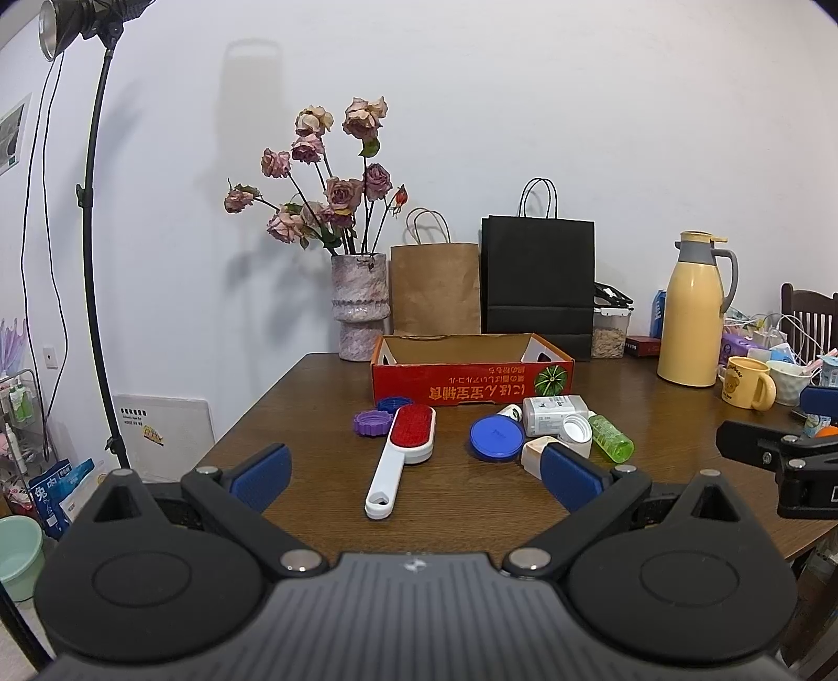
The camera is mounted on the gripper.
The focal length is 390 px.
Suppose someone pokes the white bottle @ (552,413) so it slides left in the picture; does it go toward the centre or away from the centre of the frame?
Toward the centre
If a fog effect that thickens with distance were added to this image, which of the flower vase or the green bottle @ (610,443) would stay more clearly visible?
The green bottle
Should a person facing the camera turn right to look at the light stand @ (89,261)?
Yes
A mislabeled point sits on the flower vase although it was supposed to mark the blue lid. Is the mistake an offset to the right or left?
Left
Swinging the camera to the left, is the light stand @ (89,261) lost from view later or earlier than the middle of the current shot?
Later
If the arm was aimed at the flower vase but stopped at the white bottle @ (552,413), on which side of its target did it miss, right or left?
Right
